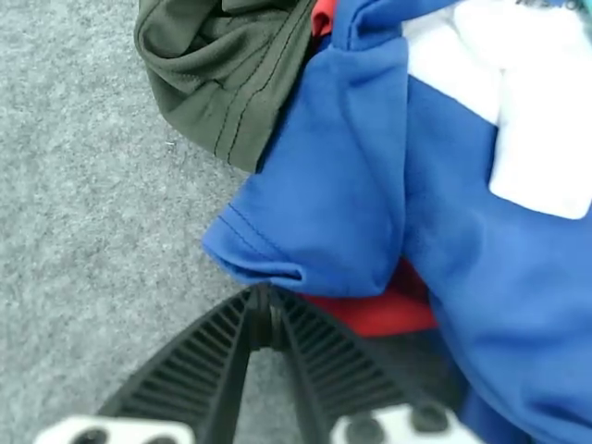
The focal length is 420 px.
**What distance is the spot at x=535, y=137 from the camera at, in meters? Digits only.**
0.119

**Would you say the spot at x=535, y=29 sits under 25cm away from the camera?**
yep

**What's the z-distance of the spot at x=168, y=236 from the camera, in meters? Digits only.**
0.170

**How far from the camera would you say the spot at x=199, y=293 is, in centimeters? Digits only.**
16.2

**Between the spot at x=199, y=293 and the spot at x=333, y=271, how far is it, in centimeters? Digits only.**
6.3

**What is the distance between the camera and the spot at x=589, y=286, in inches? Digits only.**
4.4

